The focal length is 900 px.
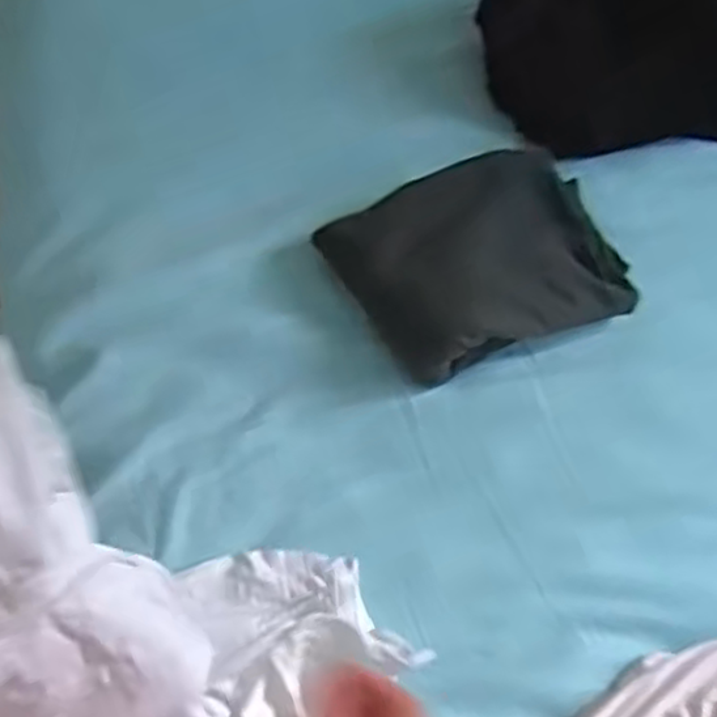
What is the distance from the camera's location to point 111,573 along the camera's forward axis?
0.402 m

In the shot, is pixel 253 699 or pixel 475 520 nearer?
pixel 253 699

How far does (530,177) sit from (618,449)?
0.274 meters

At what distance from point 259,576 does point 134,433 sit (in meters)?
0.179

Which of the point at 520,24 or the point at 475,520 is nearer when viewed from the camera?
the point at 475,520

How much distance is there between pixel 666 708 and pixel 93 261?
0.693 m

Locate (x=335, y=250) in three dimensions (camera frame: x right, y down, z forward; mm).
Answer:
(-22, -103, 898)

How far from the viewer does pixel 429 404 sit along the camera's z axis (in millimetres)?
834

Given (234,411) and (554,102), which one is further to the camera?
(554,102)

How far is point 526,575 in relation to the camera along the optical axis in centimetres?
75.2

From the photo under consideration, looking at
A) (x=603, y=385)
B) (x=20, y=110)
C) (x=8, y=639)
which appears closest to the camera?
(x=8, y=639)

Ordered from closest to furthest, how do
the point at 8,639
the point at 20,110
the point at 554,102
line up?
1. the point at 8,639
2. the point at 554,102
3. the point at 20,110

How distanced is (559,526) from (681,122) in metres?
0.488

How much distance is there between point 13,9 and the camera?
1159 millimetres

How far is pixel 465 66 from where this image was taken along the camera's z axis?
109.4 centimetres

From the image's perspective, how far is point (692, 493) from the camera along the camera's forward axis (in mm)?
802

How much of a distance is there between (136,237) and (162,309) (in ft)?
0.411

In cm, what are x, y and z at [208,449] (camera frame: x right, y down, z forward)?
(-13.5, 8.3, 80.7)

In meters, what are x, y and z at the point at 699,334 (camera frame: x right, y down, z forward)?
(0.339, -0.022, 0.901)

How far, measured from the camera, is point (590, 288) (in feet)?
2.832

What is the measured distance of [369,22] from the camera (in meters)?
1.180

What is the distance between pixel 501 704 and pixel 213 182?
0.641 meters

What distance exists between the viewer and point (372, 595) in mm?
741
